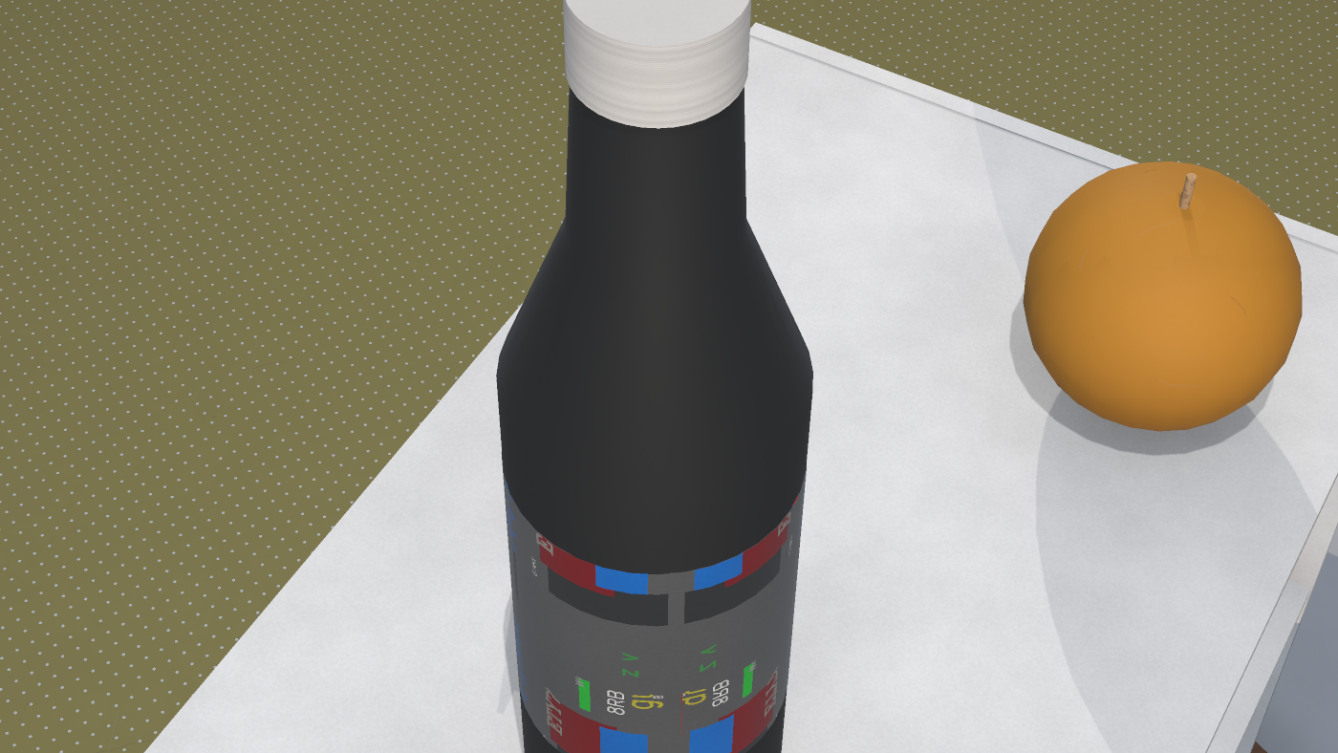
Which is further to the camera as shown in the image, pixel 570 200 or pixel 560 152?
pixel 560 152

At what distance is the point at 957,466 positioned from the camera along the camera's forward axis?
58.6 centimetres

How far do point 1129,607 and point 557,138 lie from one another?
6.481 feet

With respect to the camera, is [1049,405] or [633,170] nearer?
[633,170]

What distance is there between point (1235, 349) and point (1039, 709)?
102 millimetres

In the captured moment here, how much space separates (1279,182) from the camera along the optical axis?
2.45 meters

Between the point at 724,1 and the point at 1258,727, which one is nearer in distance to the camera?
the point at 724,1

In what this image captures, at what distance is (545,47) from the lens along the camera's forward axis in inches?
102.08

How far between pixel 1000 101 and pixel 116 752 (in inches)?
48.01

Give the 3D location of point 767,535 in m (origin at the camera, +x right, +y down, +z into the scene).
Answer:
(0.019, 0.030, 0.426)

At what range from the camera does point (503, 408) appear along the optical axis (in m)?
0.42

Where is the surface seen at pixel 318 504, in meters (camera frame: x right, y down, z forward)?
(-0.337, 0.123, 2.146)

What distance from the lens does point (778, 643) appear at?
463mm

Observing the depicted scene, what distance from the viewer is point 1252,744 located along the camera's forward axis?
81.2 centimetres

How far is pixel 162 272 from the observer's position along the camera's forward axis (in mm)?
2348

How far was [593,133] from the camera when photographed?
0.36m

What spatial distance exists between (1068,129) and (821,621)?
6.646ft
